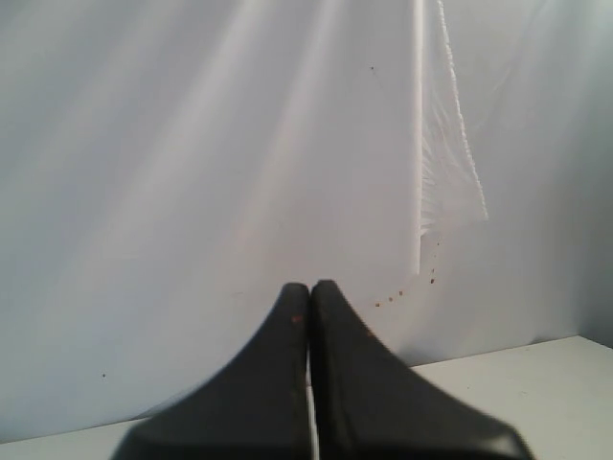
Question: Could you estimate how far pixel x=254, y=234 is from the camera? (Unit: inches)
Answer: Roughly 25.1 in from the viewpoint.

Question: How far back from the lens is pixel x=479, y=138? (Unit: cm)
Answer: Approximately 74.3 cm.

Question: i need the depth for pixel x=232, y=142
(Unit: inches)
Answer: I'd estimate 23.5 in.

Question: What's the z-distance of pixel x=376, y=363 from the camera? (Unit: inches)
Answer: About 3.1 in from the camera.

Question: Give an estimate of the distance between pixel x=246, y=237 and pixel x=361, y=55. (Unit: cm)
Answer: 29.1 cm or so.

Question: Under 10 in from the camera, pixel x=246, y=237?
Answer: No

